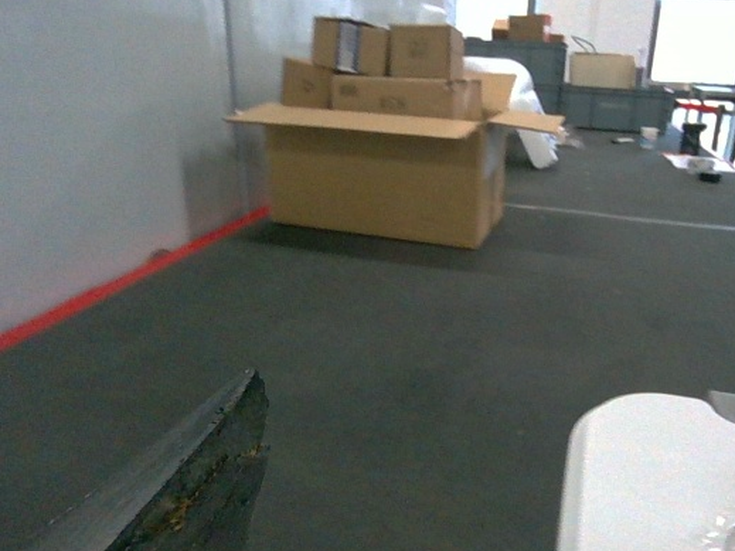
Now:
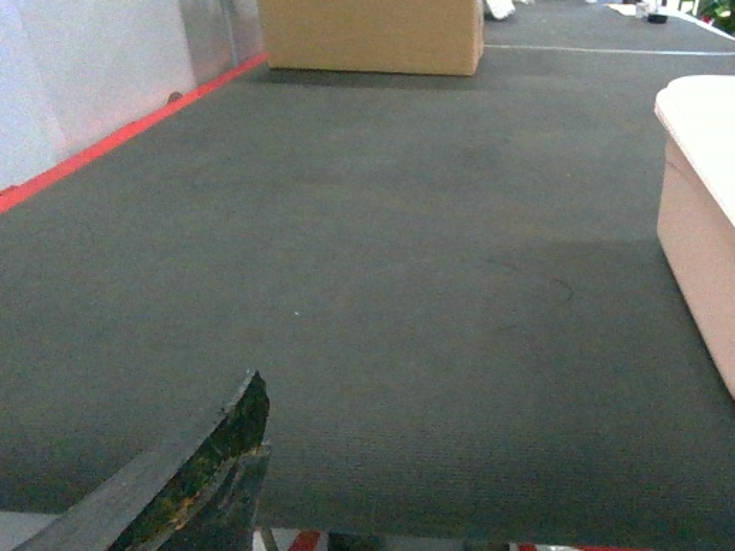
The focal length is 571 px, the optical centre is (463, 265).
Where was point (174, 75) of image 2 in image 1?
[164, 230]
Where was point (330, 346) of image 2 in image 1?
out of view
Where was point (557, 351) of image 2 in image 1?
out of view
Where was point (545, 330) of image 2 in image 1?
out of view
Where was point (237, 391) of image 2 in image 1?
on the gripper
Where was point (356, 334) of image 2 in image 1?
out of view
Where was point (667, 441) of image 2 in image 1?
out of view
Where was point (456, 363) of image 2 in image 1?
out of view
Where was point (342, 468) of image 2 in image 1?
out of view
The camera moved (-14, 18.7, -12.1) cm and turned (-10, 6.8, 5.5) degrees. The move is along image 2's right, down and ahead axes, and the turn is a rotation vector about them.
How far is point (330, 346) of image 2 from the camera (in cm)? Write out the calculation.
In image 1: out of view, so can't triangulate
Depth by eye ≈ 44.5 cm
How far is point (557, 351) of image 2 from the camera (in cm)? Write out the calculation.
In image 1: out of view, so can't triangulate
Depth by eye ≈ 43.9 cm
